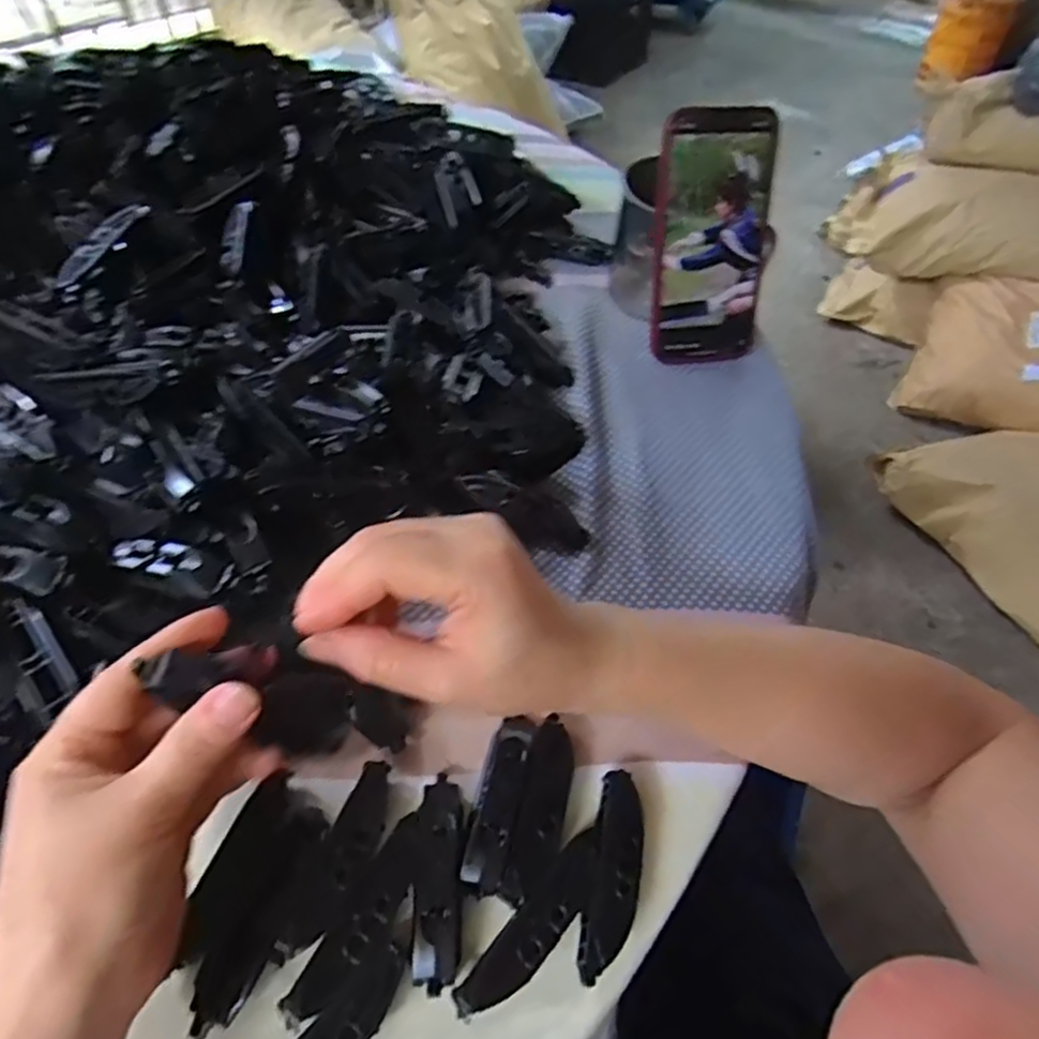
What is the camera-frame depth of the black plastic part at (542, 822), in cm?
31.4
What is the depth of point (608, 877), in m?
0.297
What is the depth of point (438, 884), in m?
0.292
